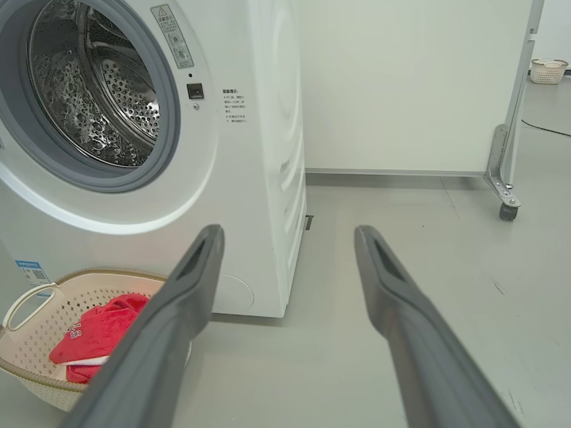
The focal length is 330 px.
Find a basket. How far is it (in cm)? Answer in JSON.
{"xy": [20, 345], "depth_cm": 56.5}
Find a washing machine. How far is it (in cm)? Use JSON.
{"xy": [72, 88], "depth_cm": 63.0}
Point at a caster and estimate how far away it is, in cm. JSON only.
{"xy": [508, 212], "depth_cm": 93.2}
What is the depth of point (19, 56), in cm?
54.7
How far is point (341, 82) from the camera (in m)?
0.999
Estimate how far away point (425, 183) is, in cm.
119.4
